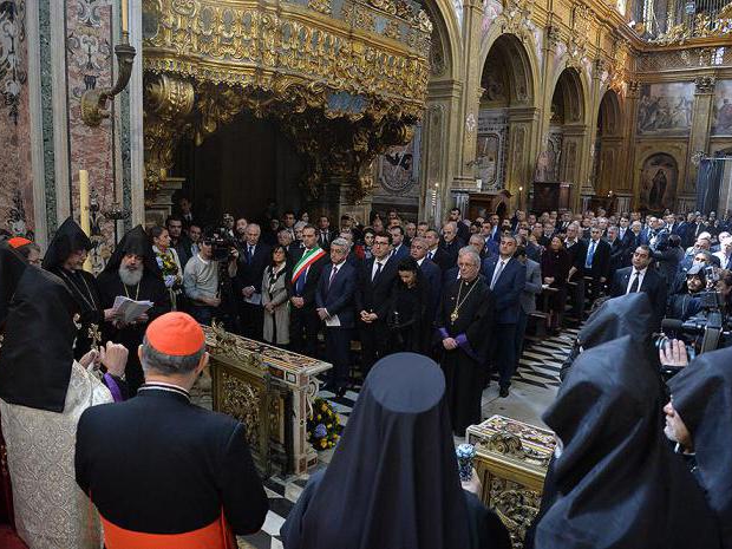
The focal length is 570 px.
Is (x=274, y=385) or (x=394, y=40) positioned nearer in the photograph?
(x=274, y=385)

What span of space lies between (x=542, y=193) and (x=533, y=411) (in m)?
13.9

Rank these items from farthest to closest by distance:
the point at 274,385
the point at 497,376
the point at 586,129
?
the point at 586,129, the point at 497,376, the point at 274,385

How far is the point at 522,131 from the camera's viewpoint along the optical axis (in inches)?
733

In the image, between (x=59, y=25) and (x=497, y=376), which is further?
(x=497, y=376)

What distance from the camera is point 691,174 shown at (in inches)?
1008

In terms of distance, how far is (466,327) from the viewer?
561 cm

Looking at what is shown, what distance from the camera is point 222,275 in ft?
23.4

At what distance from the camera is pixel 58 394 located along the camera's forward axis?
2390mm

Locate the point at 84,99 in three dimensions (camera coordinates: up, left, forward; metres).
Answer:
(1.62, 2.61, 5.27)

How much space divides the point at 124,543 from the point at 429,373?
1.35 metres

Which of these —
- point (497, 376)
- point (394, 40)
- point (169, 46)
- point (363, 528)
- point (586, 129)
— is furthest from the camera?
point (586, 129)

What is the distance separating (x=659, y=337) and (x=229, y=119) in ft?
20.6

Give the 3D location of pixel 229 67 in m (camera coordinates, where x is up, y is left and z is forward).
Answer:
(2.47, 1.63, 6.81)

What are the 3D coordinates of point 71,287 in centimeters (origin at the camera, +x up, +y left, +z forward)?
(-10, 229, 442)

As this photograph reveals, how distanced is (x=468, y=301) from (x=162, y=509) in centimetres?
407

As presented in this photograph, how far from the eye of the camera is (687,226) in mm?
17201

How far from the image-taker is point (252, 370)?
4709 mm

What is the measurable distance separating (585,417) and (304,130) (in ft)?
31.9

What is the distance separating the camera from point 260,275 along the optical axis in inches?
291

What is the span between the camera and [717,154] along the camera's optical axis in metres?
25.0

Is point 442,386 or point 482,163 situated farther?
point 482,163

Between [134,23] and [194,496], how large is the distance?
17.3 ft
